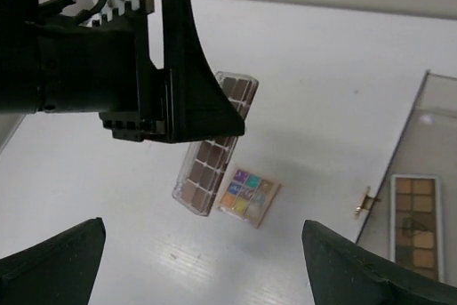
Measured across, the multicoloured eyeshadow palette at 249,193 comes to six centimetres.
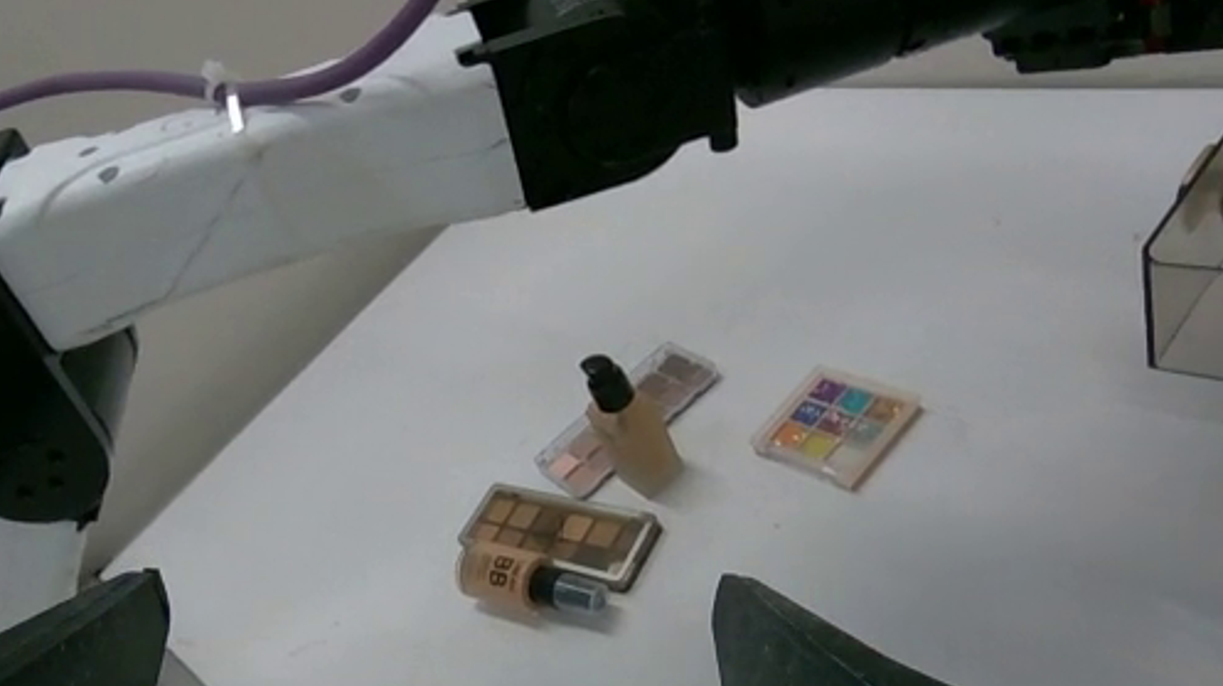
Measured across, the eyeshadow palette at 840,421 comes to seven centimetres.
